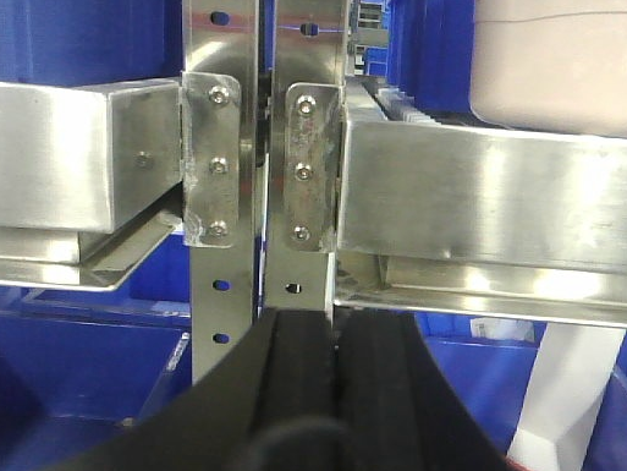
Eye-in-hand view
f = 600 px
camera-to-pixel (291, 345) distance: 10.0 cm
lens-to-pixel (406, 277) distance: 36.3 cm
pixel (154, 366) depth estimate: 90.1 cm
